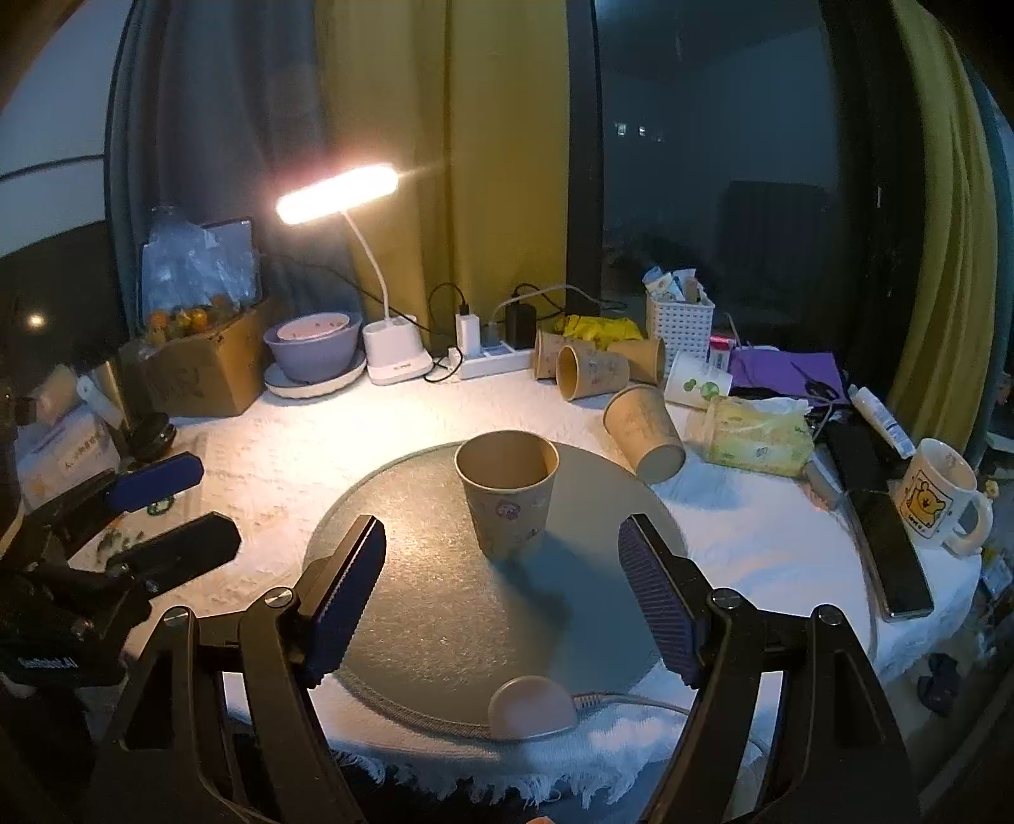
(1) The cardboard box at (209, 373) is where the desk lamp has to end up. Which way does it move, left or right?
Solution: Left
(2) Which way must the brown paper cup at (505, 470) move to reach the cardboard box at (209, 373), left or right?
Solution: Left
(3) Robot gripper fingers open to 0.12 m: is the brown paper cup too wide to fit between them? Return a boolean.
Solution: False
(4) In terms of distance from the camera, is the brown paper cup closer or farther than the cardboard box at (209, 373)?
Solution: Closer
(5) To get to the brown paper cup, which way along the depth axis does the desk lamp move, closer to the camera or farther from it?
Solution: Closer
